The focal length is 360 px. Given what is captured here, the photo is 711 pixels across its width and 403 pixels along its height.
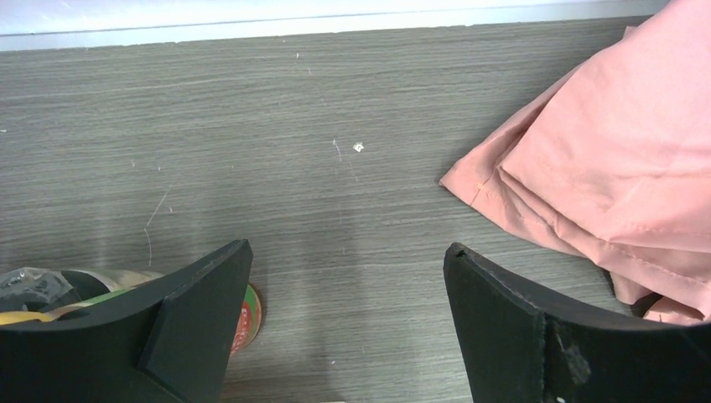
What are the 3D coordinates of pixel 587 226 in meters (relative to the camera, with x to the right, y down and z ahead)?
(0.162, 0.014, 0.246)

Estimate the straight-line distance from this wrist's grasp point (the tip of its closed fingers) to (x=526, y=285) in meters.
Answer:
0.073

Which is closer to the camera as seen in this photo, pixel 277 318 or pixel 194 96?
pixel 277 318

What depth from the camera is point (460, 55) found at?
0.309 meters

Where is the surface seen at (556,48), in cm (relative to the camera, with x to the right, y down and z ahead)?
(17.9, -13.7, 31.2)

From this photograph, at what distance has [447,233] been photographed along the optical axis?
27.9 cm

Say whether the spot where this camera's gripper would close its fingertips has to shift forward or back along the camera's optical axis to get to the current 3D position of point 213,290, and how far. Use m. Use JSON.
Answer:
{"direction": "back", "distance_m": 0.037}

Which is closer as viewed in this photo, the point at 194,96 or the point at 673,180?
the point at 673,180

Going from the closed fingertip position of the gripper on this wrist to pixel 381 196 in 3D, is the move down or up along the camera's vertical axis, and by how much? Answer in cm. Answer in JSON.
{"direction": "up", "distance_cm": 2.6}

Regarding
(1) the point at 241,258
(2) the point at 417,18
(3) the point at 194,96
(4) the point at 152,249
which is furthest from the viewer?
(2) the point at 417,18

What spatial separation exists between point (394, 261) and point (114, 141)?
0.242 m

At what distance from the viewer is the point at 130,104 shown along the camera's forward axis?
29.5 centimetres

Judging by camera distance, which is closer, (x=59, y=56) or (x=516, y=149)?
(x=516, y=149)

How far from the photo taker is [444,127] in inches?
11.66

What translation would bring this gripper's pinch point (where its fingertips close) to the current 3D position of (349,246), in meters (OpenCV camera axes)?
(0.002, 0.013, 0.126)

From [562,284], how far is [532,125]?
12.3 centimetres

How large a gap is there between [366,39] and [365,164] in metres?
0.113

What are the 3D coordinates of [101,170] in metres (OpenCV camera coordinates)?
(-0.197, -0.028, 0.283)

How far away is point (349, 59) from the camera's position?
30.7cm

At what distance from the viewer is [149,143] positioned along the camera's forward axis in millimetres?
288

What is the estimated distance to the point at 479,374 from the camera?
10.9cm

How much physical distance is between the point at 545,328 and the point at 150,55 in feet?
1.137

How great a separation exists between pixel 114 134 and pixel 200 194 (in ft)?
0.290

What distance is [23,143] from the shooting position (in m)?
0.286

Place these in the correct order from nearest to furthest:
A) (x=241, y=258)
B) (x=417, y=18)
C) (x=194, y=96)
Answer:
(x=241, y=258)
(x=194, y=96)
(x=417, y=18)

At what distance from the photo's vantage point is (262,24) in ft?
1.030

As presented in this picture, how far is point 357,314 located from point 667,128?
0.240 metres
